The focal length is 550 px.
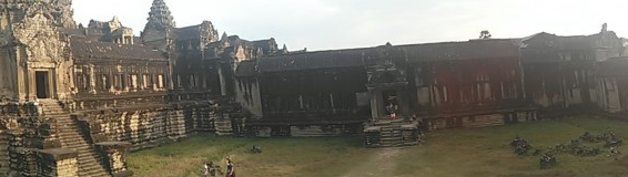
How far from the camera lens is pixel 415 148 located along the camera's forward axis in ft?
93.6

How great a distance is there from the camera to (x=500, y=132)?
31.6 metres

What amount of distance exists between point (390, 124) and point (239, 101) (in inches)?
492

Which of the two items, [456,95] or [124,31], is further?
[124,31]

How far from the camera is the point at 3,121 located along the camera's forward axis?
22616mm

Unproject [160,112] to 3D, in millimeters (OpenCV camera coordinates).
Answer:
(-9723, 1495, 33990)

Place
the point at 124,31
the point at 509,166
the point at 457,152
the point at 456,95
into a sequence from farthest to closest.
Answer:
1. the point at 124,31
2. the point at 456,95
3. the point at 457,152
4. the point at 509,166

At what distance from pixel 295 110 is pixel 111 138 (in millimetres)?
12026

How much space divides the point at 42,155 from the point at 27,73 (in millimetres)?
5742

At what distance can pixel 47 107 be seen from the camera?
24.6m

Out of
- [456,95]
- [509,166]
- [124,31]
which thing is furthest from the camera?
[124,31]

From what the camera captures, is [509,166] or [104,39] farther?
[104,39]

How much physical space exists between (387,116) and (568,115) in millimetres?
11069

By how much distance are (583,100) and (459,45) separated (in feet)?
25.4

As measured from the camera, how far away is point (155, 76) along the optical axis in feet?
122

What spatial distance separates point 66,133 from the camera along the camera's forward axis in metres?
23.3

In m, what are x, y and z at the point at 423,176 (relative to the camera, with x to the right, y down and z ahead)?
(4.14, 3.40, 21.61)

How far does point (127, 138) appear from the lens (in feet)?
99.7

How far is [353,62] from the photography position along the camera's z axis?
35.9 metres

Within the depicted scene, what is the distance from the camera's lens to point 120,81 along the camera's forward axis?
32.7 meters

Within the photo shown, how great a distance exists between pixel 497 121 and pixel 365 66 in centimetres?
859

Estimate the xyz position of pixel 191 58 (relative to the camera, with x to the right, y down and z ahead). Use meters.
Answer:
(-9.46, -2.34, 41.71)
